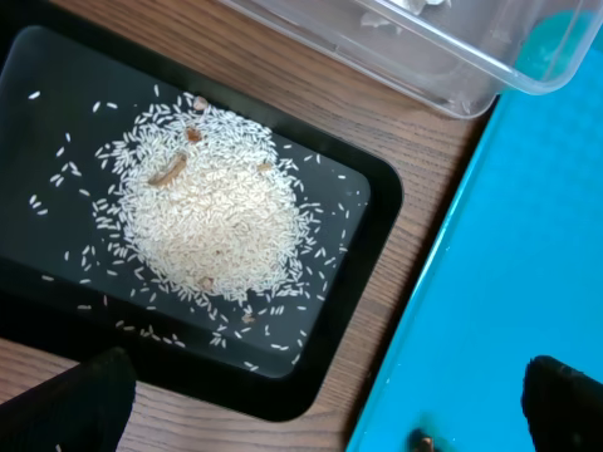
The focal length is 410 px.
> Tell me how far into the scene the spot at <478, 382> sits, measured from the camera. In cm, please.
32.0 cm
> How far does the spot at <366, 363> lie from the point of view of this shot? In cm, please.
31.3 cm
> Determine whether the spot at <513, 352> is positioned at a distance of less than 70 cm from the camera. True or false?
true
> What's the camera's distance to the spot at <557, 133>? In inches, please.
11.9 in
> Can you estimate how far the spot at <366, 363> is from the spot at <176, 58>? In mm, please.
257 mm
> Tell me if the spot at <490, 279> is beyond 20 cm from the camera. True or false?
true
